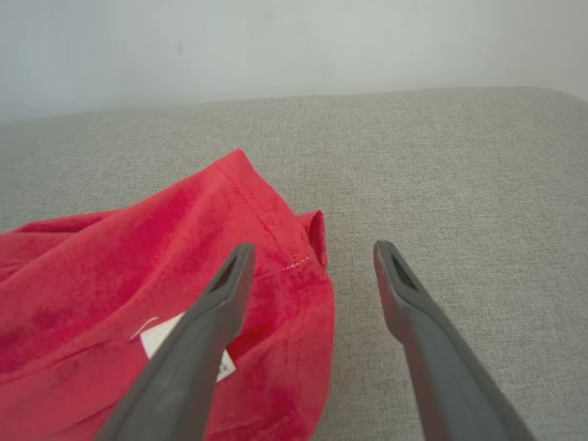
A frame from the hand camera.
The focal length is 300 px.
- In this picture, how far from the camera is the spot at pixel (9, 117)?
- Approximately 20.3 inches.
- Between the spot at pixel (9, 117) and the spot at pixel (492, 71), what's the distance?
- Approximately 29.9 inches.
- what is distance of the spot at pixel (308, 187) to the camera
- Approximately 9.0 inches.
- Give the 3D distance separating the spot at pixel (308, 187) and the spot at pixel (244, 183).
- Approximately 3.1 inches.
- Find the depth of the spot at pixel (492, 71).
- Approximately 16.8 inches.
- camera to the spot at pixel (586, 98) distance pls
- Approximately 17.4 inches.
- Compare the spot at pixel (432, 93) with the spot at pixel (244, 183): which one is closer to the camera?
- The spot at pixel (244, 183).
